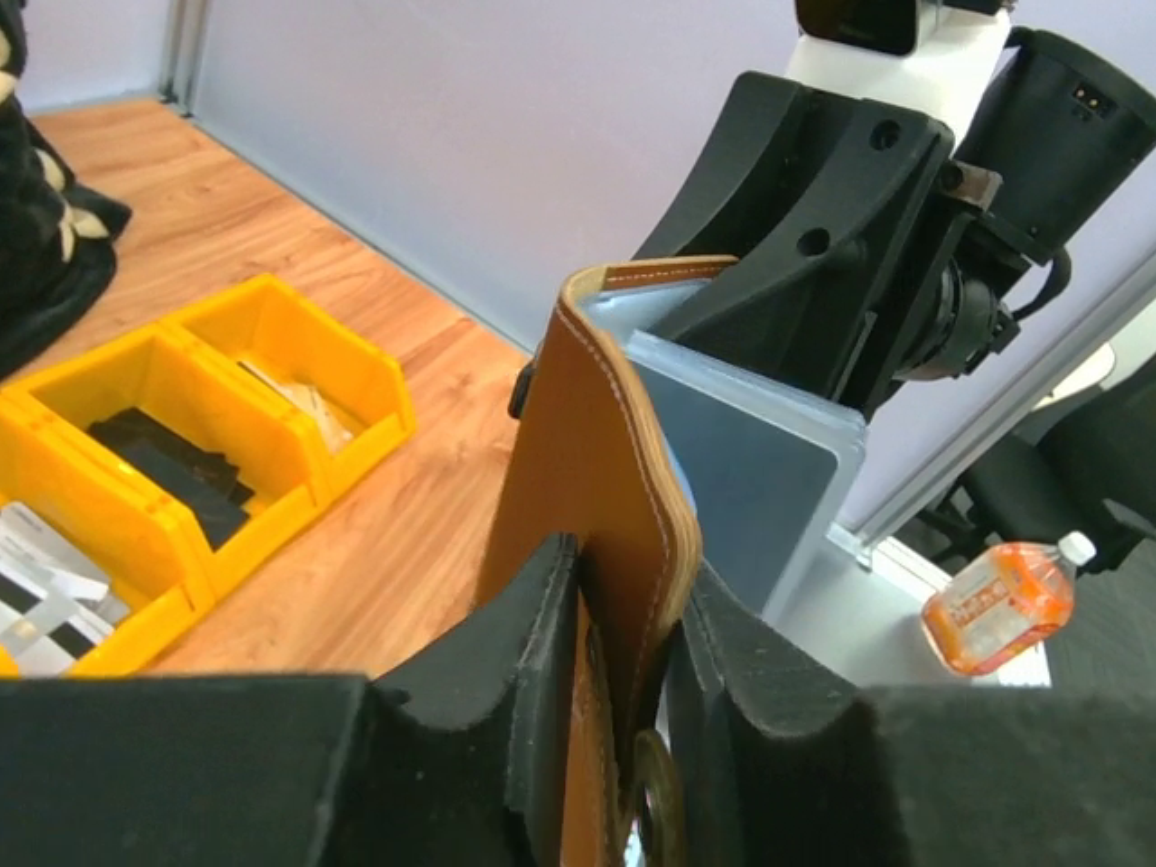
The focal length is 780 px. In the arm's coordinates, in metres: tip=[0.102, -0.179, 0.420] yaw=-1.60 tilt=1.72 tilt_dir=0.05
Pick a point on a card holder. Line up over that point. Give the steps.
Card holder: pixel (604, 416)
Where the gripper would land: below the image
Gap right in the image ≈ -0.017 m
Gap up in the image ≈ -0.003 m
Image right, in the arm's axes = (cos(yaw), sin(yaw)) = (cos(-1.60), sin(-1.60)) = (-0.029, -1.000)
Image up, in the arm's axes = (-sin(yaw), cos(yaw)) = (1.000, -0.029)
Move = gap right × image right + gap up × image up = -0.017 × (-0.029, -1.000) + (-0.003) × (1.000, -0.029) = (-0.003, 0.017) m
Goal = tip + move = (0.102, -0.179) + (-0.003, 0.017) = (0.099, -0.162) m
Length of the move = √((-0.003)² + 0.017²) = 0.017 m
Already lined up (within 0.02 m)? 0.017 < 0.02, so yes
